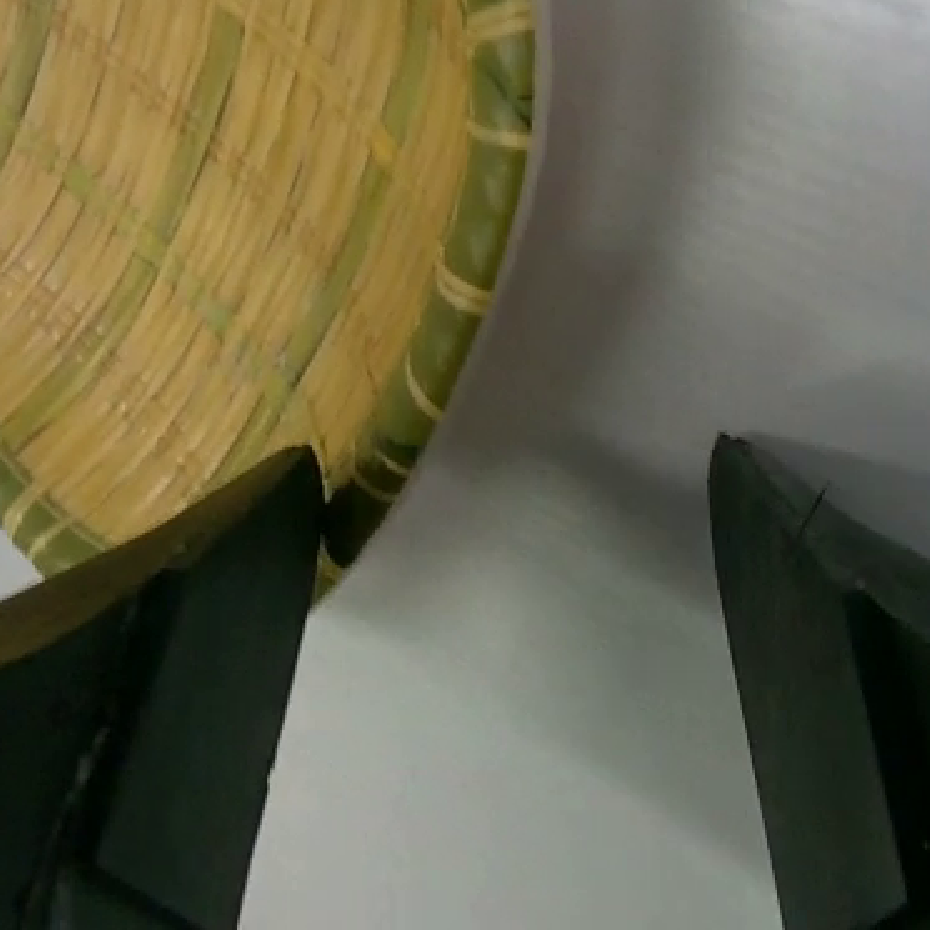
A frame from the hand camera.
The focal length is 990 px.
Q: Would the gripper have to move left or right to meet the yellow ridged-edge plate seen at (x=123, y=156)?
1) left
2) right
A: 1)
Q: How far ahead of the fingertips is the yellow ridged-edge plate seen at (x=123, y=156), measured along the gripper's pointing direction?
1) 6.3 cm
2) 13.2 cm
A: 1)
